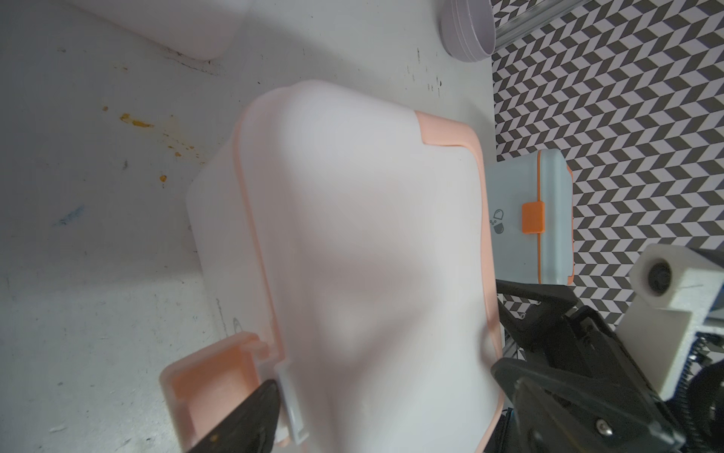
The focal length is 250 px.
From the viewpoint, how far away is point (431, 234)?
0.421 ft

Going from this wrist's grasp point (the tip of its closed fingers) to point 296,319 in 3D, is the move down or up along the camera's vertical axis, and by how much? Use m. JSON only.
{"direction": "up", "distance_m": 0.024}

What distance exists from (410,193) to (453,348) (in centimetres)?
8.4

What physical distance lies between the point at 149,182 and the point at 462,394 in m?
0.237

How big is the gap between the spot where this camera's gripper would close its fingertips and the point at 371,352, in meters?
0.011

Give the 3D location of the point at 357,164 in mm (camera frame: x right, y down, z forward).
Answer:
(-9, -27, 97)

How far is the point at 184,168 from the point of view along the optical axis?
18.4cm

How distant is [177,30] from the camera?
6.47 inches

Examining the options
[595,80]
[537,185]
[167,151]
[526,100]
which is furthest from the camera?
[526,100]

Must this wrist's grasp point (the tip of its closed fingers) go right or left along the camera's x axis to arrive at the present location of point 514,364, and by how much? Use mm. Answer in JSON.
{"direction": "right", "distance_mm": 82}

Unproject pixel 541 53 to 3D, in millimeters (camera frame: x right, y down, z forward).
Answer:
(383, -418, 603)

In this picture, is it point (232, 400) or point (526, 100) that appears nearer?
point (232, 400)

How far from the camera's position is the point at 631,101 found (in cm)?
50.7

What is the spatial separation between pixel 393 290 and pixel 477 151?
107mm

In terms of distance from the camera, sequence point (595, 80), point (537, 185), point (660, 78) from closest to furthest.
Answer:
point (537, 185) < point (660, 78) < point (595, 80)

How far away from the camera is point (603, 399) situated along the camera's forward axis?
136 mm

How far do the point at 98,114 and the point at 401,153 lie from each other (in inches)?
7.41

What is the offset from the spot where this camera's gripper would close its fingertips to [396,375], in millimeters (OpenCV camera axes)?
(7, 4, 15)

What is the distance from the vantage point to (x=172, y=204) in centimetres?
17.8

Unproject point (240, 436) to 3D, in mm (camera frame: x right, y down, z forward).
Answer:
(-37, 49, 67)

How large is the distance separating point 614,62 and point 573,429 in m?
0.734

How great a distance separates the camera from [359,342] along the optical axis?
0.319 ft

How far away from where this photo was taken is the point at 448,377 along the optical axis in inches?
5.35

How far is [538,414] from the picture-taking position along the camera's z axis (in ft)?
0.245

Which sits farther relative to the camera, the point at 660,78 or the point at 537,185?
the point at 660,78

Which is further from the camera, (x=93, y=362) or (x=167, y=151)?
(x=167, y=151)

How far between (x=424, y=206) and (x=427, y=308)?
0.047 meters
